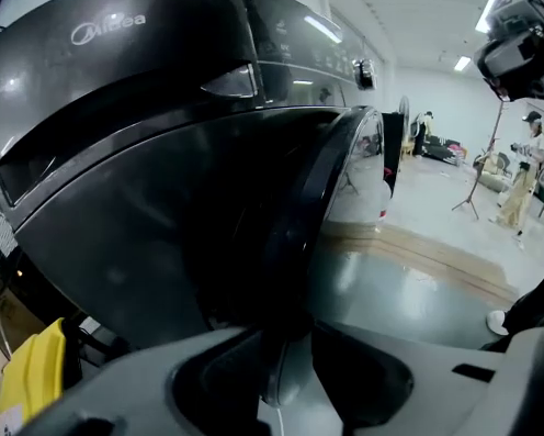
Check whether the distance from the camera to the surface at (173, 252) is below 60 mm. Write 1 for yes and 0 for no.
0

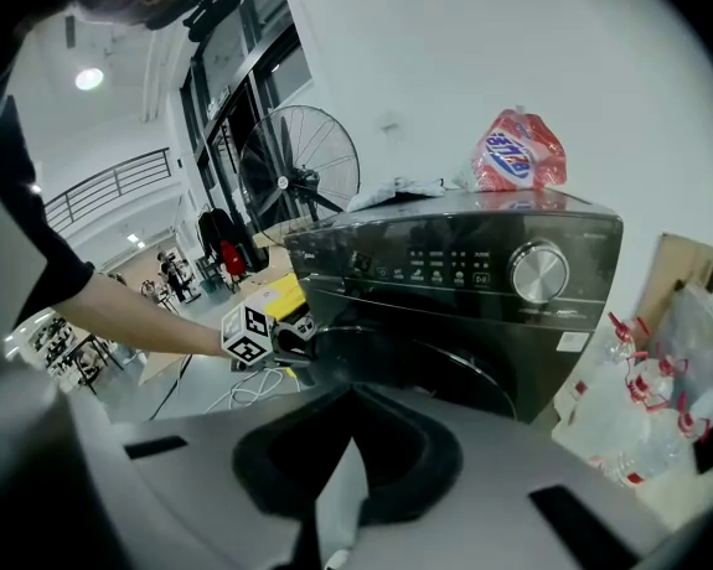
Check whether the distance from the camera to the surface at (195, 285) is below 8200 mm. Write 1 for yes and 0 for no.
1

